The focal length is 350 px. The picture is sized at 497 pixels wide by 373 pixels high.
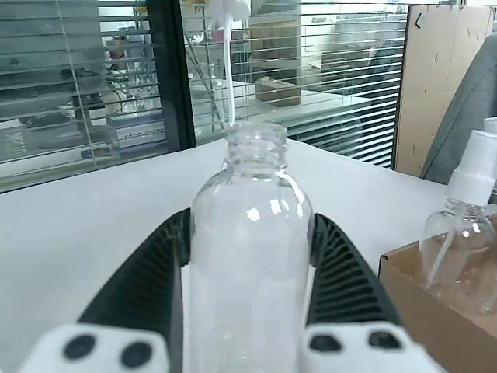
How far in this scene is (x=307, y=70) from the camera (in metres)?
0.97

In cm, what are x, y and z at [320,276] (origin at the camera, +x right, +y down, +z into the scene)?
(1.9, 2.6, 10.3)

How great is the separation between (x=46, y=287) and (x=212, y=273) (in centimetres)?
28.7

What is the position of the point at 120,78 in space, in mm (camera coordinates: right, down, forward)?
(-284, -227, 735)

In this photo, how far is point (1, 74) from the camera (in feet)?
2.12

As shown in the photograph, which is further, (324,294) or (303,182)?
(303,182)

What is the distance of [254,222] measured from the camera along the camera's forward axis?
0.385 ft

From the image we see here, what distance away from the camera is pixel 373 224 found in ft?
1.40

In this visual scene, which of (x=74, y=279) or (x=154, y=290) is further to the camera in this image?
(x=74, y=279)

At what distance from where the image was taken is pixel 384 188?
52.5 centimetres

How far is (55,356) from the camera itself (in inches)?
2.71

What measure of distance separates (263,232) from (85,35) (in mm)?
731

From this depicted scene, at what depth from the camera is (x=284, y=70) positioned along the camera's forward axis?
942 mm

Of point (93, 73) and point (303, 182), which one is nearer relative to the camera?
point (303, 182)

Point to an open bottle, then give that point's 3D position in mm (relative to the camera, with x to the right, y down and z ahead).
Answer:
(248, 234), at (-2, 16, 117)

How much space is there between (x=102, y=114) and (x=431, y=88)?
0.85m

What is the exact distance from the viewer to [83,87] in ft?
2.33

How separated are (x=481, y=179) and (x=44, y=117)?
2.442 feet
